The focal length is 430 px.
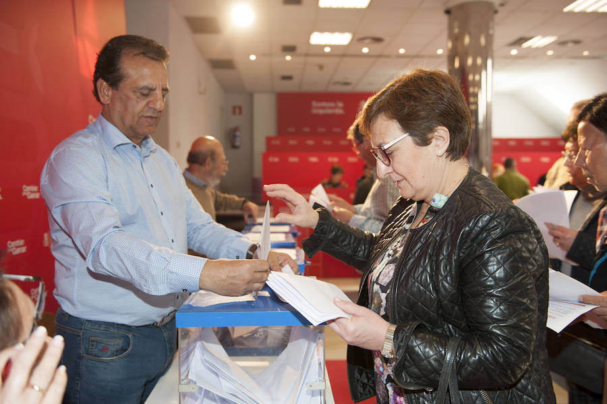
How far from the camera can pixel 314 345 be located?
1139mm

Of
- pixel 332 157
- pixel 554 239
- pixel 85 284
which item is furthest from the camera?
pixel 332 157

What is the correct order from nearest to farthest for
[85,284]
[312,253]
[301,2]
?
[85,284] < [312,253] < [301,2]

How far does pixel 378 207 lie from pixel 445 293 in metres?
1.88

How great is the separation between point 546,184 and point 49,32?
4267 millimetres

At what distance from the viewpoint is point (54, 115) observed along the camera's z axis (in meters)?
2.79

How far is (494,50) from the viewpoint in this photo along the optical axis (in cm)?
909

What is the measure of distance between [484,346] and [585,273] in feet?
5.38

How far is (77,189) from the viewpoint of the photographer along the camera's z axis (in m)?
1.25

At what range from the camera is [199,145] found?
13.8 feet

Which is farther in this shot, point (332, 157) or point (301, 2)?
point (332, 157)

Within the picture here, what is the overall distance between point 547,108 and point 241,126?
9601 millimetres

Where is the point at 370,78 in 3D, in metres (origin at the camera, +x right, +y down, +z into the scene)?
(1.78, -3.28, 11.40)

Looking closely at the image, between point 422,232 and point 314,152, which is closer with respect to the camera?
point 422,232

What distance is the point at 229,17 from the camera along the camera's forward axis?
6.95 meters

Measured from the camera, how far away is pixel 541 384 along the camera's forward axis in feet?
3.51

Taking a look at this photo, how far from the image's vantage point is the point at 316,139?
12016mm

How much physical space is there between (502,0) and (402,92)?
621cm

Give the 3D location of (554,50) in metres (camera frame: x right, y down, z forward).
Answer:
(5.32, -3.22, 9.10)

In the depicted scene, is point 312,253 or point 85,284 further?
point 312,253

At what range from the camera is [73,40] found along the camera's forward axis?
3059 mm

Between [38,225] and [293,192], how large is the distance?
190cm

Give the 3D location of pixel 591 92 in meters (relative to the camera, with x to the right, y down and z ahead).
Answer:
(7.45, -2.85, 11.11)
